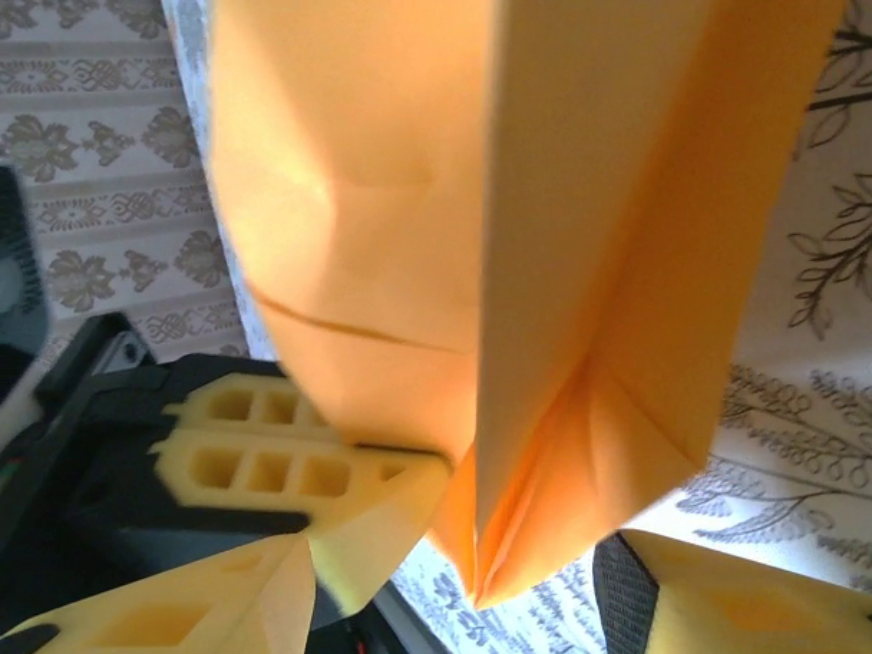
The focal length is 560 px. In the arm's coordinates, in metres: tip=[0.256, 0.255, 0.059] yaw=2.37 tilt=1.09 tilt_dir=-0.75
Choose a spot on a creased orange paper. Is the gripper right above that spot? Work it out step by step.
Creased orange paper: at (449, 307)
Going straight down, the gripper lands at: (607, 493)
Error right in the image ≈ -0.015 m
Error up in the image ≈ 0.038 m
Image right, in the arm's axes = (cos(yaw), sin(yaw)) = (cos(2.37), sin(2.37)) = (-0.717, 0.697)
Image up, in the arm's axes = (-sin(yaw), cos(yaw)) = (-0.697, -0.717)
Move = error right × image right + error up × image up = -0.015 × (-0.717, 0.697) + 0.038 × (-0.697, -0.717) = (-0.016, -0.038) m
Goal = tip + move = (0.256, 0.255) + (-0.016, -0.038) = (0.240, 0.217) m
Length of the move = √((-0.016)² + (-0.038)²) = 0.041 m
Lined up (within 0.02 m)? 0.041 ≥ 0.02, so no
